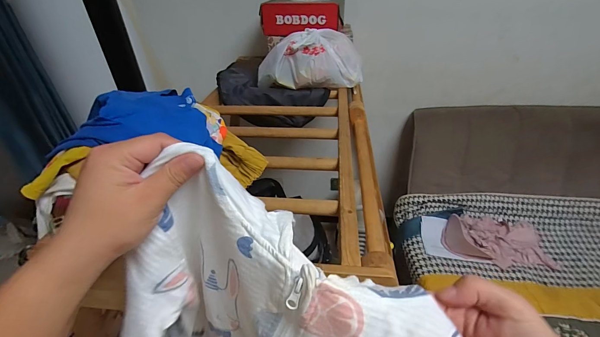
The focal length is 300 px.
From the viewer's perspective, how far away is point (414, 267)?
1.29 meters

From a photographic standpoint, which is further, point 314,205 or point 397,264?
point 397,264

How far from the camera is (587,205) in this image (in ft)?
4.79

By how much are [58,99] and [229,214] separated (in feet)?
4.21

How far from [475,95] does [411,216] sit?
0.71m

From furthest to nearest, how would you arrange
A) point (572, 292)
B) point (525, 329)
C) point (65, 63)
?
1. point (572, 292)
2. point (65, 63)
3. point (525, 329)

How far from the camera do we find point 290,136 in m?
0.78

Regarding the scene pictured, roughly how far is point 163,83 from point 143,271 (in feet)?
4.58

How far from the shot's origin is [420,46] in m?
1.55

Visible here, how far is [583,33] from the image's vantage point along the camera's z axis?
1.33m

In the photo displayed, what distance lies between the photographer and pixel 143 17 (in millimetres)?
1258

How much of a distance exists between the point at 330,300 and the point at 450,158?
1483mm

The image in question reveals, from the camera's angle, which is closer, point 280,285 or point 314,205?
point 280,285

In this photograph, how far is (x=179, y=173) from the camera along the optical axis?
22.4 centimetres

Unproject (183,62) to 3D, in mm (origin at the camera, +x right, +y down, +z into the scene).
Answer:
(-577, -523, 1476)

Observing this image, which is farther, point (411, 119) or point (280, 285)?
point (411, 119)

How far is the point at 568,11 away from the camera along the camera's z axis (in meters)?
1.30

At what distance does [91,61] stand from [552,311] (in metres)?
1.98

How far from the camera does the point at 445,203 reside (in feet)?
4.88

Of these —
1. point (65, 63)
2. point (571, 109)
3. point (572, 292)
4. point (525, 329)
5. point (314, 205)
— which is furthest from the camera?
point (571, 109)

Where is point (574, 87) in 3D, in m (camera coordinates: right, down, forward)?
(1.313, -0.390, 1.428)

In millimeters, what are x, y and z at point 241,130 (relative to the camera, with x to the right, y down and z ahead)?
(-152, -100, 780)

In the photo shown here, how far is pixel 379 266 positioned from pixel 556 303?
1248 mm
